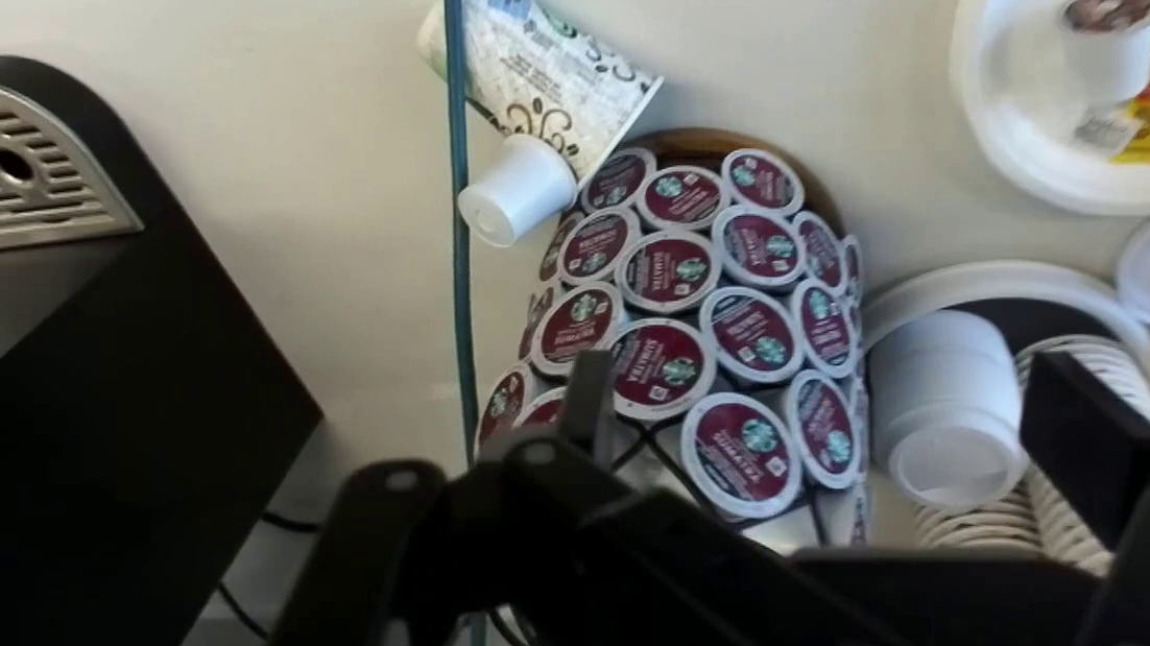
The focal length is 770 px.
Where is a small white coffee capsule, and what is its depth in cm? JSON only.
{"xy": [517, 190], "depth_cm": 38.3}
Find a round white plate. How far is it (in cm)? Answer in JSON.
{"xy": [981, 84], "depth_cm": 42.3}
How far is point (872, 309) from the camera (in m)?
0.521
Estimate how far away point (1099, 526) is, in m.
0.133
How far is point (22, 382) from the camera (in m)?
0.438
